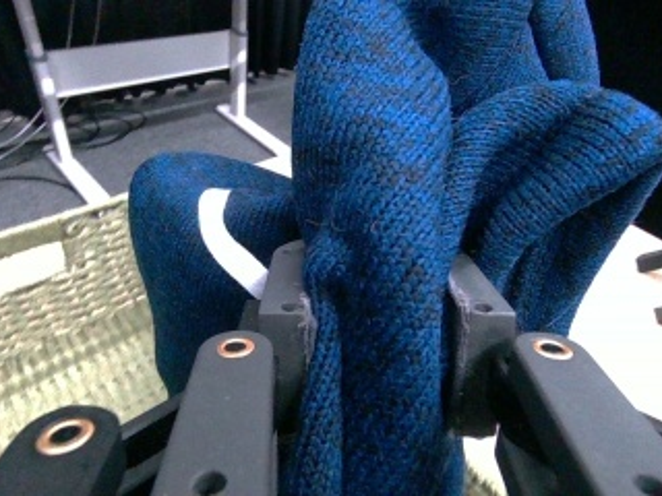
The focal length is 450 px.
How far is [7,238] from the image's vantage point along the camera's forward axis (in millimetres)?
286

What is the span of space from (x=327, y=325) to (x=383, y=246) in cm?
1.7

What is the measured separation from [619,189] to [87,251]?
344 mm

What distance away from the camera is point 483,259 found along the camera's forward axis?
0.095m

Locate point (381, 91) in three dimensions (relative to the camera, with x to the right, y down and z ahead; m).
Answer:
(0.009, -0.028, 0.081)

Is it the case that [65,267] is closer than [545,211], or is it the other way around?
[545,211]

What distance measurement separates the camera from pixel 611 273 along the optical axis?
54.3 centimetres

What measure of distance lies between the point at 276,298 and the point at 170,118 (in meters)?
2.133

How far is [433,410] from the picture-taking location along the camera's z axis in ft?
0.256

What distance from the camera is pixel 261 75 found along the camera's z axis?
98.39 inches

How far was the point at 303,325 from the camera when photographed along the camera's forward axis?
76mm

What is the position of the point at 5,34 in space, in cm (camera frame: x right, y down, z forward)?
(-121.0, -79.5, 164.2)

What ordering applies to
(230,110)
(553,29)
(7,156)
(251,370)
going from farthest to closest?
(230,110) > (7,156) > (553,29) > (251,370)

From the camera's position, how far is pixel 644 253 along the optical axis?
0.547 m

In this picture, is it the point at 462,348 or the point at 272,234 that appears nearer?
the point at 462,348

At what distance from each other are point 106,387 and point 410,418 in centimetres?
32.8

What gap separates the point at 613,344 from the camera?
0.458 metres

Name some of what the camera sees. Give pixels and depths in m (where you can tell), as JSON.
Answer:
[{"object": "basket wall", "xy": [3, 280]}, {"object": "blue knit", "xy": [385, 311], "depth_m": 0.076}]
